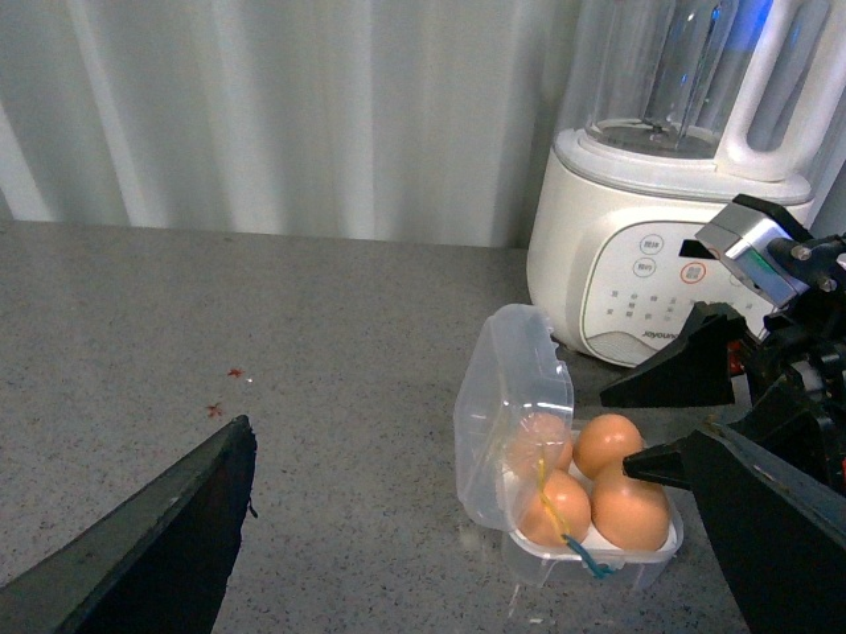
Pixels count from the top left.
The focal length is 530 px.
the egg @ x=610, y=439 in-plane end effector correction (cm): 10.7 right; 15.3 down
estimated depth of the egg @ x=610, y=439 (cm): 32.3
